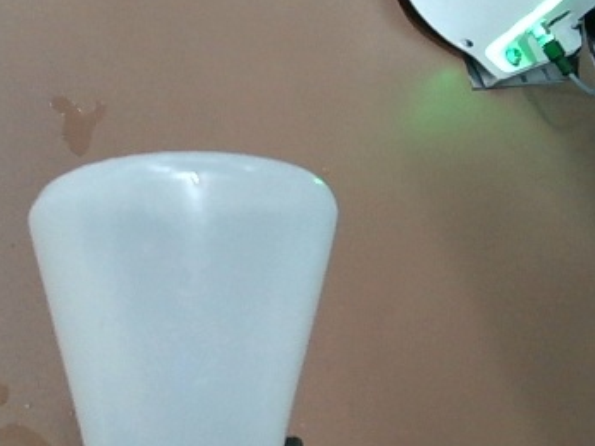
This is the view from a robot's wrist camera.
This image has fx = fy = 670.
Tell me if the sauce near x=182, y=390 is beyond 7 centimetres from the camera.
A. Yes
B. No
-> A.
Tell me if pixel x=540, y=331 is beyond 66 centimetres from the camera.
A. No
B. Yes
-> A.
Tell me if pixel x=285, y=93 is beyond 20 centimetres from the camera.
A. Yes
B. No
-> A.
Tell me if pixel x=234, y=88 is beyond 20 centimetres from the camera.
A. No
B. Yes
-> B.
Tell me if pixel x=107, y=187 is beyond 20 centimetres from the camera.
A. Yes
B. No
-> B.
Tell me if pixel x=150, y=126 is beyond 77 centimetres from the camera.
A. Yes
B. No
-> B.
